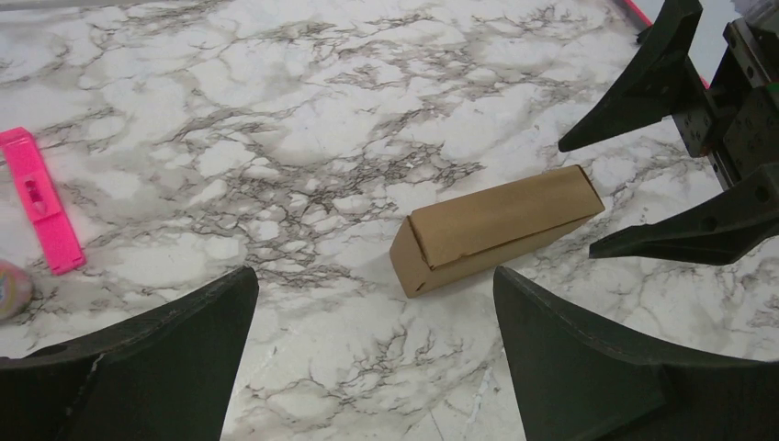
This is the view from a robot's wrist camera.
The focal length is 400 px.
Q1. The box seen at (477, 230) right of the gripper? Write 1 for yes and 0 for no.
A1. 1

